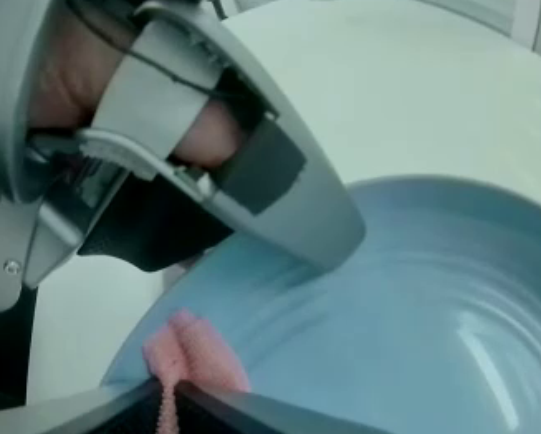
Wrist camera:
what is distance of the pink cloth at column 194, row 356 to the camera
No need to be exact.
9 centimetres
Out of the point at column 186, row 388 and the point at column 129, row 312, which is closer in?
The point at column 186, row 388
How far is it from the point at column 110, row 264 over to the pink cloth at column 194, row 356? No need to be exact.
10 centimetres
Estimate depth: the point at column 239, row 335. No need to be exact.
11 centimetres
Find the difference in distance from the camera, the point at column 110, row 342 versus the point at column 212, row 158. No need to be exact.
3 centimetres
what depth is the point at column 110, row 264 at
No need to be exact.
15 centimetres
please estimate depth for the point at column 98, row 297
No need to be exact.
13 centimetres
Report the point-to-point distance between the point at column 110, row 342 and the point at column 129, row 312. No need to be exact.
2 centimetres
